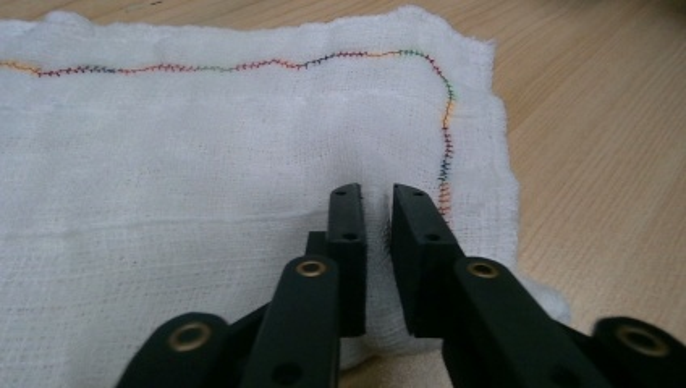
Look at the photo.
Prompt: How far away does the surface at (117,338) sit from the point where this was shot? No need to be exact.
Response: About 89 mm from the camera.

Prompt: With the cloth at (201,146) as zero, what's the depth of the surface at (306,76)? No need to be exact.
Response: Depth difference is 26 mm.

Prompt: What's the camera's distance to the surface at (211,264)? No need to be exact.
Response: The camera is 98 mm from the surface at (211,264).

Prompt: Which is nearest the camera out of the surface at (54,228) and the surface at (243,18)?
Response: The surface at (54,228) is closer to the camera.

Prompt: From the camera's point of view, is the surface at (133,217) more than 220 mm away? Yes or no?
Response: No.

Prompt: How much distance separates the camera from the surface at (175,144)? No need to be exact.
Response: The depth is 112 mm.

